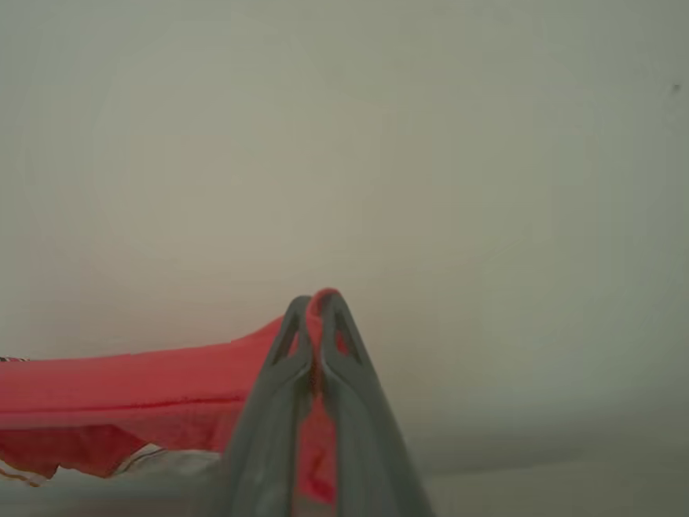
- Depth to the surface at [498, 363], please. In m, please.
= 0.33
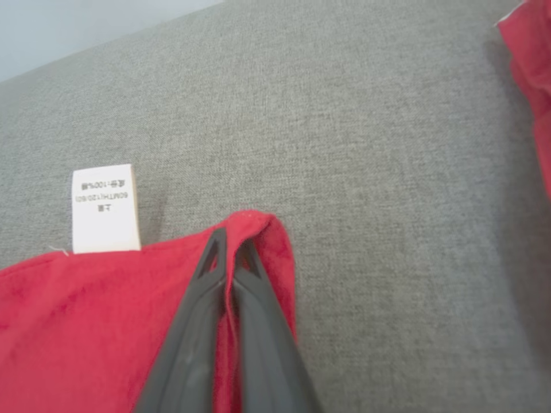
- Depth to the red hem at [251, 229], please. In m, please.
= 0.09
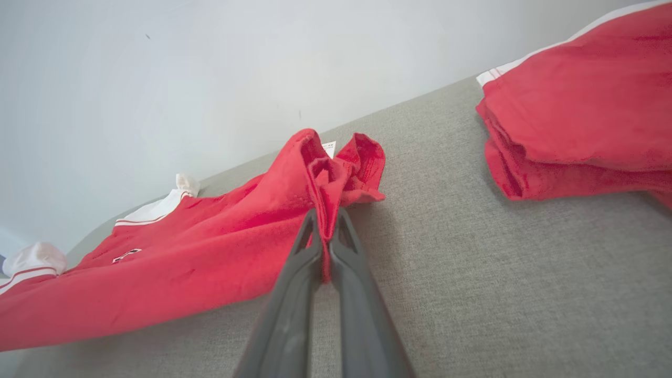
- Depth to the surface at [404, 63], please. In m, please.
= 0.48
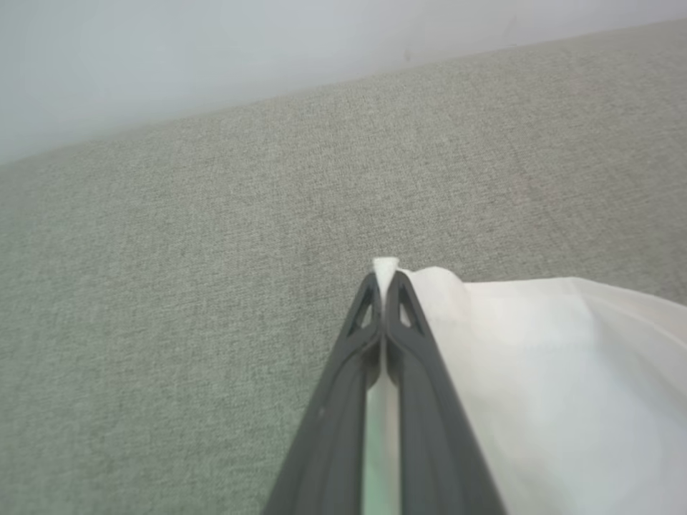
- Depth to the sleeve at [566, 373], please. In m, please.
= 0.12
